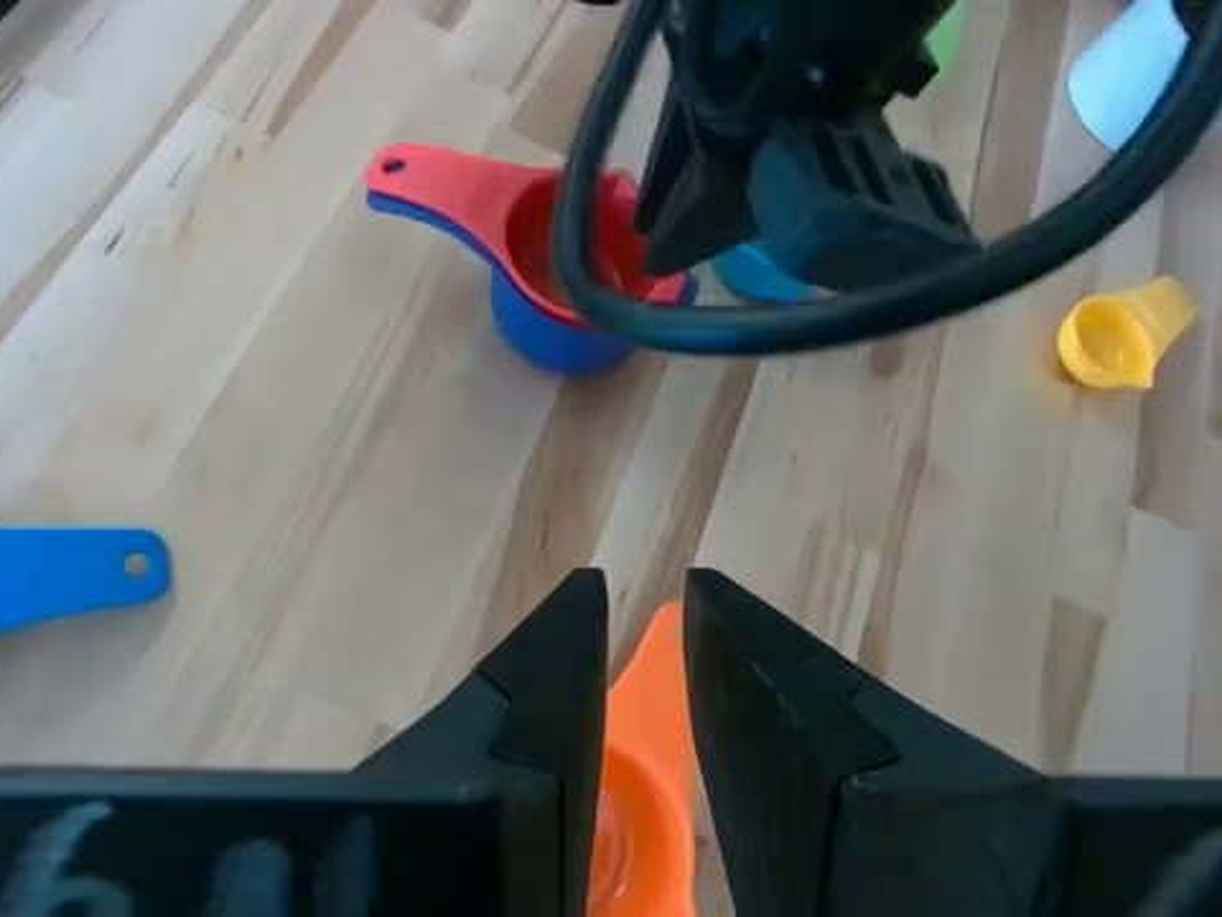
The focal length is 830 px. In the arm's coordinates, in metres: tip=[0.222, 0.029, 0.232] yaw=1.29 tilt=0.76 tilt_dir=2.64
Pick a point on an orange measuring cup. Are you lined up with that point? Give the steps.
Orange measuring cup: at (642, 862)
Spot straight below the gripper: (483, 742)
Offset right in the picture ~ 0.058 m
Offset up in the picture ~ -0.044 m
Picture right, in the arm's axes = (cos(yaw), sin(yaw)) = (cos(1.29), sin(1.29)) = (0.277, 0.961)
Picture up, in the arm's axes = (-sin(yaw), cos(yaw)) = (-0.961, 0.277)
Move = offset right * picture right + offset up * picture up = 0.058 * (0.277, 0.961) + (-0.044) * (-0.961, 0.277) = (0.058, 0.044) m
Target = tip + move = (0.222, 0.029) + (0.058, 0.044) = (0.280, 0.073) m
Length of the move = sqrt(0.058**2 + 0.044**2) = 0.073 m
Lined up (within 0.02 m)? 0.073 >= 0.02, so no
